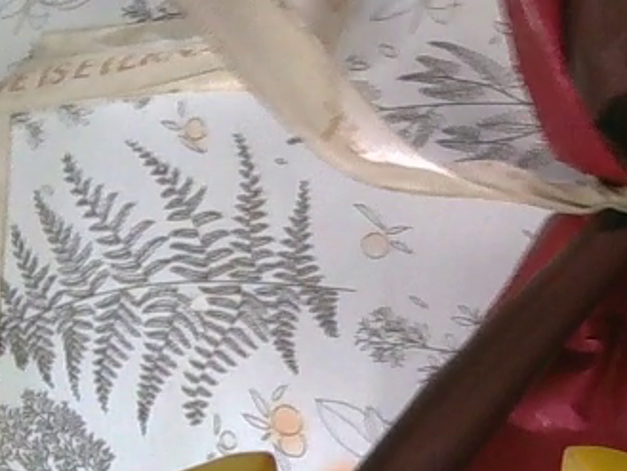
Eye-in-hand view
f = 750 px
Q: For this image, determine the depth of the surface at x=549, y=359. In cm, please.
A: The depth is 15.0 cm.
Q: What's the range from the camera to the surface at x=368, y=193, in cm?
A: 22.6 cm, roughly.
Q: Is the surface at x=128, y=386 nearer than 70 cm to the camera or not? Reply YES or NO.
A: YES
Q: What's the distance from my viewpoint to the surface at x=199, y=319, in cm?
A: It's 26.0 cm away.
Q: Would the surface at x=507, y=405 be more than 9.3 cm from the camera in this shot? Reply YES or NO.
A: YES
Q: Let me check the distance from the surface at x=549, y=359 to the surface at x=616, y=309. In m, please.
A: It comes to 0.026 m.
